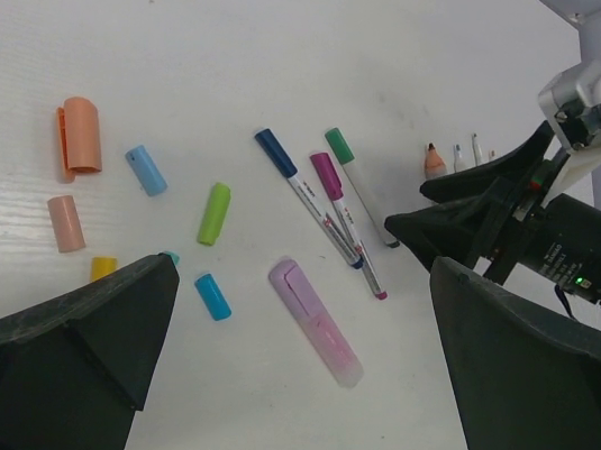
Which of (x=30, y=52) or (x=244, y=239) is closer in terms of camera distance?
(x=30, y=52)

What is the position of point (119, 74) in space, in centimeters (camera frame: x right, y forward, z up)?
(-11.2, 27.3, 9.3)

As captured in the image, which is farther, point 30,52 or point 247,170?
point 247,170

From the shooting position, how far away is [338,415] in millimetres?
354

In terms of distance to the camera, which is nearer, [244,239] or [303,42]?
[244,239]

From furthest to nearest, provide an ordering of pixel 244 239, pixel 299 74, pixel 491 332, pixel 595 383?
pixel 299 74, pixel 244 239, pixel 491 332, pixel 595 383

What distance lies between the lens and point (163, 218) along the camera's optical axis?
0.282 metres

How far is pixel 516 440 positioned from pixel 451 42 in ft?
1.646

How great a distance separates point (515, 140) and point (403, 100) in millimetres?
223

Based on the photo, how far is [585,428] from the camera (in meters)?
0.063

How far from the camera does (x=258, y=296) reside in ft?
1.048

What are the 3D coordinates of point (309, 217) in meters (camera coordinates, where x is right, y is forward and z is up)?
(0.007, 0.352, 0.006)

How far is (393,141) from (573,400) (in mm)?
374

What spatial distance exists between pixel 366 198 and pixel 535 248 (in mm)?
151

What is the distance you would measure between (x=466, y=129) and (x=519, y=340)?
461 millimetres

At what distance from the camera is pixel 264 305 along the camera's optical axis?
1.054 ft

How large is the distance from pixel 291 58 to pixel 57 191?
20.4 centimetres

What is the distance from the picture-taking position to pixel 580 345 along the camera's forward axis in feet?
0.243

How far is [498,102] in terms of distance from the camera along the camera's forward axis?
0.550m

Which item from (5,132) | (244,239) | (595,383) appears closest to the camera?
(595,383)

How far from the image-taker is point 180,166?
0.292 m

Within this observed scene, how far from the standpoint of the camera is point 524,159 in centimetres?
30.9

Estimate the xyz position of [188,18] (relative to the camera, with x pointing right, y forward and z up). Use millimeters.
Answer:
(-78, 303, 143)
